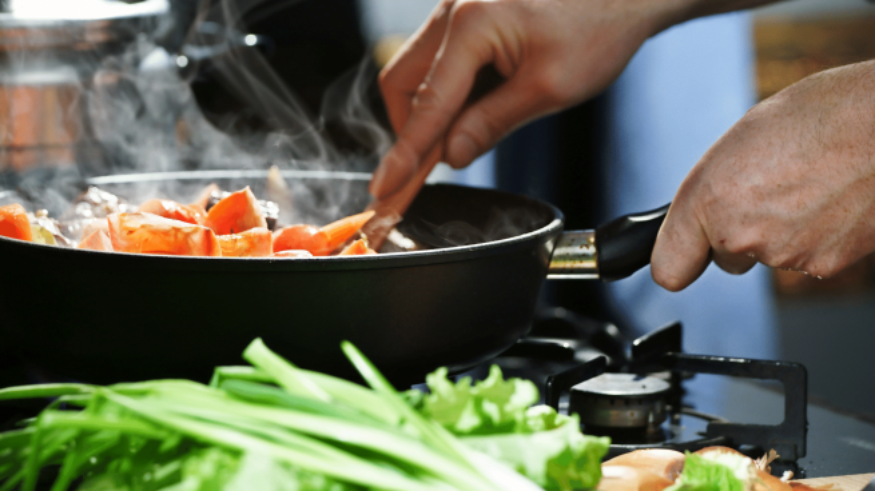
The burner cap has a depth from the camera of 63.4 centimetres.
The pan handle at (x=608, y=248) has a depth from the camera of 63.6 centimetres.
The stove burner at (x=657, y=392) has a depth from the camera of 64.3 centimetres.
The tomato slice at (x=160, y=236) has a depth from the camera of 56.2 centimetres.
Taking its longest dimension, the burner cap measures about 4.9 centimetres.
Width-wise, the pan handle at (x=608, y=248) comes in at 2.8 centimetres.
